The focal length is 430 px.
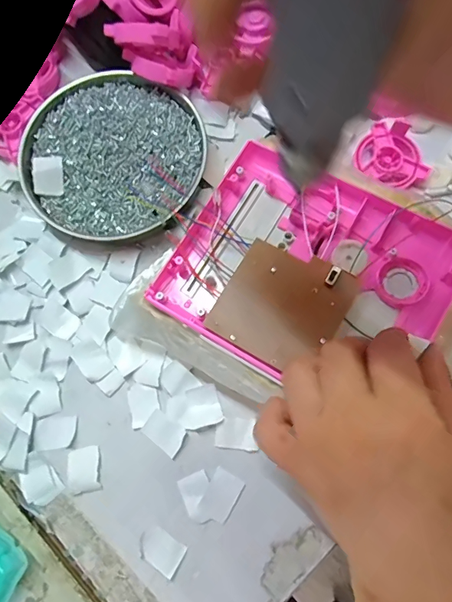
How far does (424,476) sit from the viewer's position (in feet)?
0.592

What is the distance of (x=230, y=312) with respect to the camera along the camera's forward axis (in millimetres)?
269

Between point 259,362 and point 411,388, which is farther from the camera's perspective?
point 259,362

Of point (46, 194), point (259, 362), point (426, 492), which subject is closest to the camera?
point (426, 492)

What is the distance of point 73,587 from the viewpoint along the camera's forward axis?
0.263m

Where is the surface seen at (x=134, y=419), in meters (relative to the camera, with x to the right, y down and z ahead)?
(-0.062, 0.080, 0.294)

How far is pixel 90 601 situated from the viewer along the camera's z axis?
10.33 inches

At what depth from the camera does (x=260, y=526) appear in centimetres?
27.6

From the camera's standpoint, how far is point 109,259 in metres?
0.321

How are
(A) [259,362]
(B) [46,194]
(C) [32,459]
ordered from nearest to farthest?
1. (A) [259,362]
2. (C) [32,459]
3. (B) [46,194]

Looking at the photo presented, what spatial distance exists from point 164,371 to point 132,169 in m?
0.154

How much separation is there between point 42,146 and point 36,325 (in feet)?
0.448

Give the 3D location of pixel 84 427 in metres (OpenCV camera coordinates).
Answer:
(-0.096, 0.087, 0.296)

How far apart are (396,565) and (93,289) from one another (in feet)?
0.804

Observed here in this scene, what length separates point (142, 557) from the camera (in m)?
0.274

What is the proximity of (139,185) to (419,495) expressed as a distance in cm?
26.6

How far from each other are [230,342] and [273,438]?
0.066 metres

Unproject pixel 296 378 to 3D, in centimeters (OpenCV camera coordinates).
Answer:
(3.7, 4.1, 22.8)

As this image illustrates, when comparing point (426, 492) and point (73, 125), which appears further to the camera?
point (73, 125)

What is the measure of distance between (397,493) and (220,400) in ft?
0.443

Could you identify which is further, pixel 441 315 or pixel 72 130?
pixel 72 130

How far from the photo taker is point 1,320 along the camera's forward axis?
314mm

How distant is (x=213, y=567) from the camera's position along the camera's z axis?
27.1 centimetres
